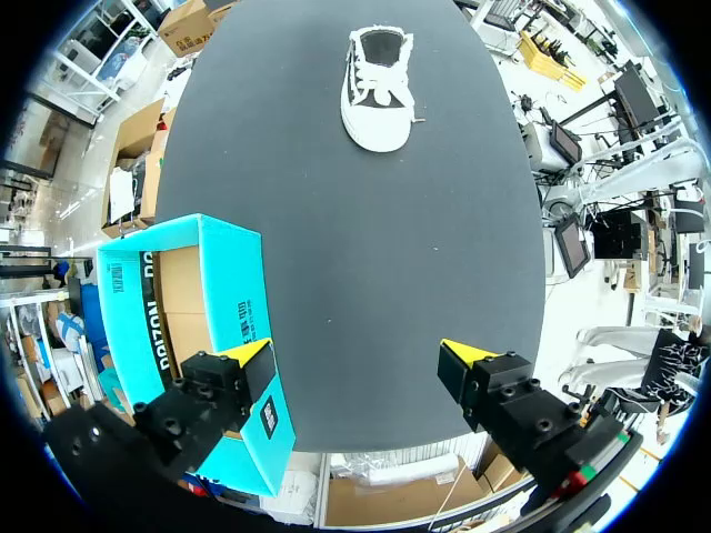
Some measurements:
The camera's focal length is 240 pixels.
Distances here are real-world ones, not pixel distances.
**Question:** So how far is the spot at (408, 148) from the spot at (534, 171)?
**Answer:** 110.9 centimetres

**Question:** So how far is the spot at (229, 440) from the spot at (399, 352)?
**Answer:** 34.6 centimetres

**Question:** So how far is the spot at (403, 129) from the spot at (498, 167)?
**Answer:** 18.0 centimetres

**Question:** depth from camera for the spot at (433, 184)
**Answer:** 31.6 centimetres

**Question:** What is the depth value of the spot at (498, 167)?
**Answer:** 32.0 centimetres

